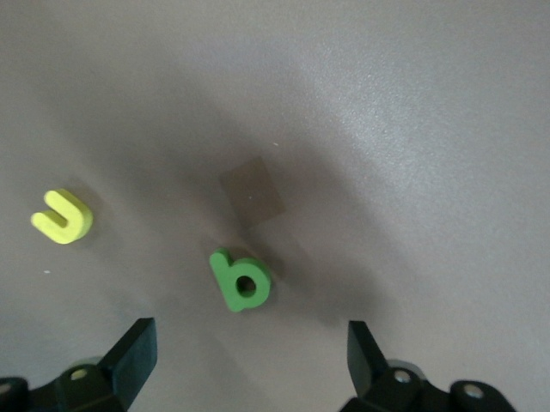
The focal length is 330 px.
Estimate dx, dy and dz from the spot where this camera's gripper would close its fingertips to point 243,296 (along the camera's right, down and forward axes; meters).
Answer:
(-0.006, -0.015, 0.004)

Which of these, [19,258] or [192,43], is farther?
[19,258]

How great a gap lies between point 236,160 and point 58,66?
0.323 ft

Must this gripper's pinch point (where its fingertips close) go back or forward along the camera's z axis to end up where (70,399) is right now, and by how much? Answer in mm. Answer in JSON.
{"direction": "back", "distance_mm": 69}

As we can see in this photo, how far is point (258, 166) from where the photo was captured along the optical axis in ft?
0.529

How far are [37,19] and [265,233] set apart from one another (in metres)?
0.149

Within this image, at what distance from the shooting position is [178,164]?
165 mm

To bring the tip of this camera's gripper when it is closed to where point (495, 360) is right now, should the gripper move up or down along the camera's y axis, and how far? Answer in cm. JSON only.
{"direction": "down", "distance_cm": 2.0}

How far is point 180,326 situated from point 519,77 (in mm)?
204

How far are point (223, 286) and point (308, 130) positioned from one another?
0.286 ft

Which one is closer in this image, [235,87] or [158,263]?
[235,87]

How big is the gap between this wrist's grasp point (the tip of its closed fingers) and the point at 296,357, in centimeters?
3.5

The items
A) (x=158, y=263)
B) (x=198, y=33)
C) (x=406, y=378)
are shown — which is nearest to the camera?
(x=406, y=378)

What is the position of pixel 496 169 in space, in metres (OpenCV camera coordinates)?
(0.101, -0.017, 0.152)

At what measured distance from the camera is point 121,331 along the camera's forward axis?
186mm

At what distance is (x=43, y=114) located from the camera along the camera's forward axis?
0.166 m

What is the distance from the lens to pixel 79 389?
0.099 m

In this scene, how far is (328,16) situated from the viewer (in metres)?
0.146

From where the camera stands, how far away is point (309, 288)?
171 mm

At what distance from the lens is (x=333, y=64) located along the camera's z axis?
14.9cm

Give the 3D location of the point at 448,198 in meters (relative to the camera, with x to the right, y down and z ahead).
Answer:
(0.081, -0.004, 0.156)

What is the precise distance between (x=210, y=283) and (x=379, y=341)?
94 millimetres

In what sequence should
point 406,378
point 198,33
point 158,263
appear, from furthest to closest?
1. point 158,263
2. point 198,33
3. point 406,378

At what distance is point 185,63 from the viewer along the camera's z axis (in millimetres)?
155

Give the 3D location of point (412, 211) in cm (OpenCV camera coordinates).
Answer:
(6.5, 0.2, 15.9)

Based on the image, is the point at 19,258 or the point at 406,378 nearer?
the point at 406,378

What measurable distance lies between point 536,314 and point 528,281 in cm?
1.9
